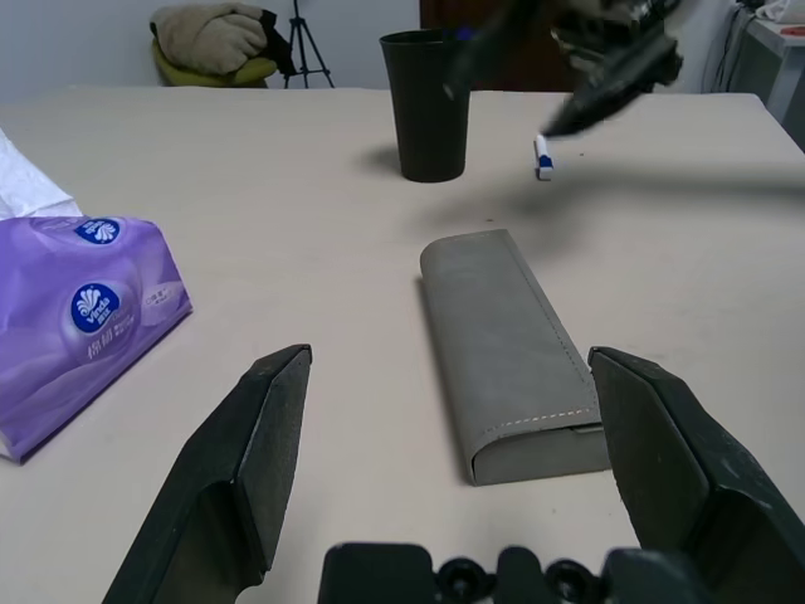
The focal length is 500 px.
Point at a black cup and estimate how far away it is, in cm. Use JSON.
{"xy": [432, 118], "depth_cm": 40.8}
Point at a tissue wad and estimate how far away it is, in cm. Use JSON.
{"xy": [91, 286], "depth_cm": 23.3}
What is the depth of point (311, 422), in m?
0.22
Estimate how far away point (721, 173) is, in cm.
41.5
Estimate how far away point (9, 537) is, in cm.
18.6
